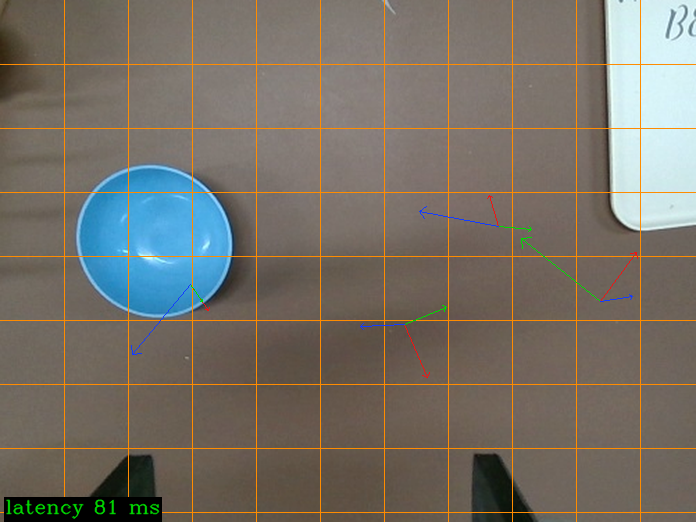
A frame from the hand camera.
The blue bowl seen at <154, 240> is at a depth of 51.2cm.
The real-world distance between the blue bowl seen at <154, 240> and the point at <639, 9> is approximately 50.6cm.
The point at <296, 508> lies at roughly 57.5cm from the camera.
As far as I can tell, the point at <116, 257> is 49.5cm from the camera.
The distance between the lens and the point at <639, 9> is 50.0cm.
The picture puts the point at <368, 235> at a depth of 52.8cm.
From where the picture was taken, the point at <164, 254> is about 51.5cm away.
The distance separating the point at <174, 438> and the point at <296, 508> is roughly 15.1cm.
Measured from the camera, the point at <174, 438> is 55.7cm away.
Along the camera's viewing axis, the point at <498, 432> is 56.8cm out.
